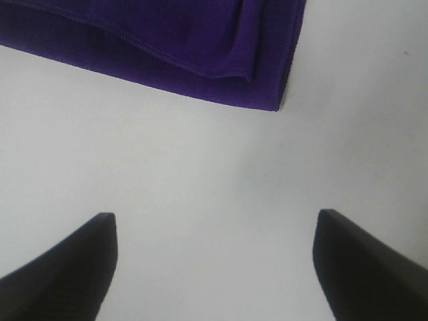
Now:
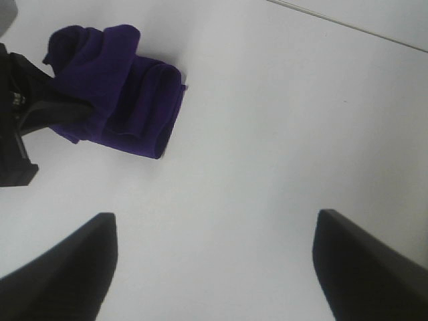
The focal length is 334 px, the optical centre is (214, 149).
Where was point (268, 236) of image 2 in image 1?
[265, 238]
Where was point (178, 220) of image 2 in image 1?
[142, 208]
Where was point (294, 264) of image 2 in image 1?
[297, 276]
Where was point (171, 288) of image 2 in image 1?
[132, 294]
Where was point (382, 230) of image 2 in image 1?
[425, 241]
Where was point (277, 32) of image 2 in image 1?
out of view
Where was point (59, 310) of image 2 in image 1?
on the gripper
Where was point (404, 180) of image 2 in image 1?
out of view
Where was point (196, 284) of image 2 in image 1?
[164, 291]
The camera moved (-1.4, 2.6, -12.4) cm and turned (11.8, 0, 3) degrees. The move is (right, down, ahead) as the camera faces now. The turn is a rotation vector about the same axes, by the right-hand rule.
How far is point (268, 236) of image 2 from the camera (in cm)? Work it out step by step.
In image 1: (265, 238)
Lens distortion: small
With the camera's turn undone = (265, 238) rotated by (-11.8, 0, -3) degrees = (276, 314)
Shift in y = 314 - 236 = 78 px
Pixels from centre = 314 - 149 = 165 px
Depth = (focal length * move down - pixels from centre * move ahead) / shift = (334 * 2.6 - 165 * (-12.4)) / 78 = (868.4 - (-2046)) / 78 = 2914.4 / 78 = 37.4 cm
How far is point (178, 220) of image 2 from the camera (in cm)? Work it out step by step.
In image 1: (142, 208)
Lens distortion: small
With the camera's turn undone = (142, 208) rotated by (-11.8, 0, -3) degrees = (143, 287)
Shift in y = 287 - 220 = 67 px
Pixels from centre = 287 - 149 = 138 px
Depth = (focal length * move down - pixels from centre * move ahead) / shift = (334 * 2.6 - 138 * (-12.4)) / 67 = (868.4 - (-1711.2)) / 67 = 2579.6 / 67 = 38.5 cm
